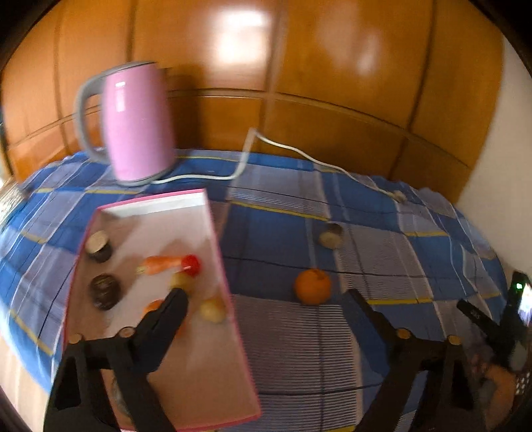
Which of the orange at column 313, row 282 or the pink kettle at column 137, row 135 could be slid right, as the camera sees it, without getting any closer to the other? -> the orange
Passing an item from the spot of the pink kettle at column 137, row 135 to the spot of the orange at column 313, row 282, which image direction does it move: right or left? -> right
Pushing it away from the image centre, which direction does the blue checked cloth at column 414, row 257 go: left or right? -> right
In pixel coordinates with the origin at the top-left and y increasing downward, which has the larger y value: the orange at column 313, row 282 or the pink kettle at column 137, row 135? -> the orange
